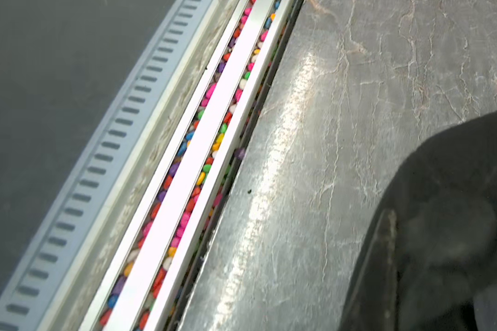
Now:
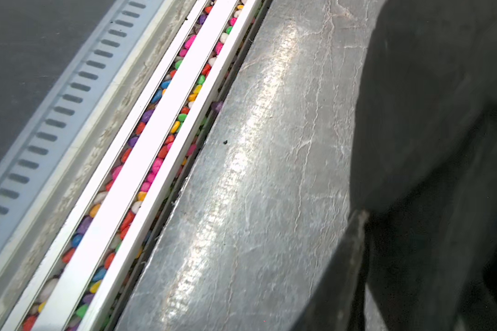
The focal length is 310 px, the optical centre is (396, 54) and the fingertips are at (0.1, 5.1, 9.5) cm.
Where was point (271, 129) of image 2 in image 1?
[293, 174]
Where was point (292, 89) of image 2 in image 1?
[311, 131]
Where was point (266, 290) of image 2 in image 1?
out of view
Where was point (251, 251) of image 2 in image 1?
[281, 304]
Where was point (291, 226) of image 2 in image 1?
[319, 276]
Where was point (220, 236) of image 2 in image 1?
[250, 290]
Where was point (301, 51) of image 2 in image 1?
[318, 92]
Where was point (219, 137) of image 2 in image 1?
[243, 187]
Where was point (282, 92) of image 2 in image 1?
[302, 135]
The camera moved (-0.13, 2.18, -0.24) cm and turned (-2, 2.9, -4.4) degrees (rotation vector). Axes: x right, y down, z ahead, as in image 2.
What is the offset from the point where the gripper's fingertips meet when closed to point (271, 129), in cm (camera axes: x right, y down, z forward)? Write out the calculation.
Match in image 1: (293, 174)
Lens distortion: small, but non-square pixels can throw off triangulation
Estimated depth ≈ 29.5 cm
Right of the camera ≈ -11.9 cm
Down from the camera ≈ 6.7 cm
Offset = (right, down, depth) − fingertips = (-11.9, 6.7, 29.5) − (0.1, 5.1, 9.5) = (-12.0, 1.6, 20.0) cm
Between the fingers? no
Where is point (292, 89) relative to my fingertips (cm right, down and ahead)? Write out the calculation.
Match in image 1: (311, 131)
Lens distortion: small, but non-square pixels can throw off triangulation
Estimated depth ≈ 31.3 cm
Right of the camera ≈ -10.5 cm
Down from the camera ≈ 3.3 cm
Offset = (right, down, depth) − fingertips = (-10.5, 3.3, 31.3) − (0.1, 5.1, 9.5) = (-10.6, -1.8, 21.8) cm
Between the fingers? no
